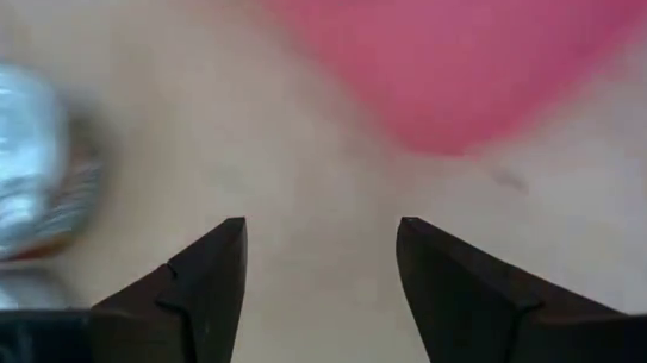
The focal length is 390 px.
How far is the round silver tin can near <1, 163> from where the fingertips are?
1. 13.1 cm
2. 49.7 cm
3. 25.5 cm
1

